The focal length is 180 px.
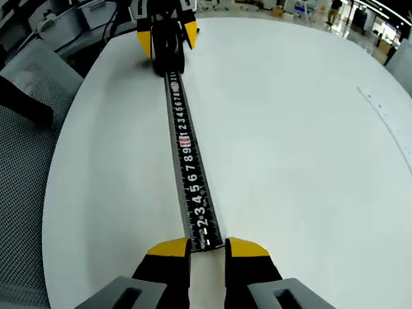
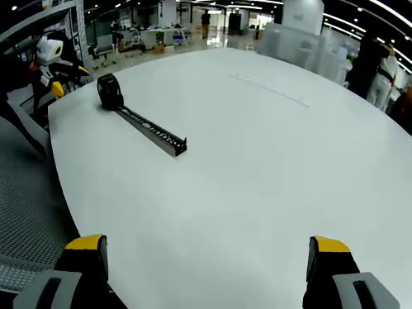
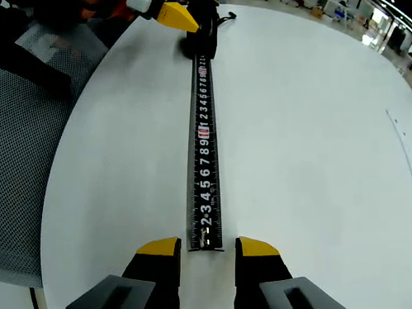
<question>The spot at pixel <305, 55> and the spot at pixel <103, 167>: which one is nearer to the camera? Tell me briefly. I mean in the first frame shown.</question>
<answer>The spot at pixel <103, 167> is in front.</answer>
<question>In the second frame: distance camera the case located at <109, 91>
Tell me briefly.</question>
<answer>36.0 centimetres.</answer>
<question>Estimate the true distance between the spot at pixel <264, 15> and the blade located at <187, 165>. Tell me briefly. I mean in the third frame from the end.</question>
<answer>I'd say 393.8 centimetres.</answer>
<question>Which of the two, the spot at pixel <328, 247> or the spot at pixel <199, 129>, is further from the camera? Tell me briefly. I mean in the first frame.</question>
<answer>Farther: the spot at pixel <199, 129></answer>
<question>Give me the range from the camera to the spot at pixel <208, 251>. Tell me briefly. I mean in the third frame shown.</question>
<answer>Approximately 12.4 centimetres.</answer>
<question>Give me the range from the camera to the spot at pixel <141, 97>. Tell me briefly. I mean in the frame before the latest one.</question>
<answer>I'd estimate 39.6 centimetres.</answer>
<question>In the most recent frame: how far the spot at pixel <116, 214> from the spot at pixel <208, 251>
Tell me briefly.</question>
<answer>Straight line: 8.8 centimetres.</answer>
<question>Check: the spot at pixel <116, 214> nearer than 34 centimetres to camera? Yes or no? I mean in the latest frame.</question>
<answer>yes</answer>
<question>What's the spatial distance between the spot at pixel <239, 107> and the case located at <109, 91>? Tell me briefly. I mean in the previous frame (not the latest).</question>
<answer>Roughly 31.4 centimetres in a straight line.</answer>
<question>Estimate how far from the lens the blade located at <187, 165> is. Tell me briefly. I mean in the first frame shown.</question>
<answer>The camera is 15.6 centimetres from the blade located at <187, 165>.</answer>
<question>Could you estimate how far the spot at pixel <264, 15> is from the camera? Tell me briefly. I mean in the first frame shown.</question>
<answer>258.5 centimetres.</answer>
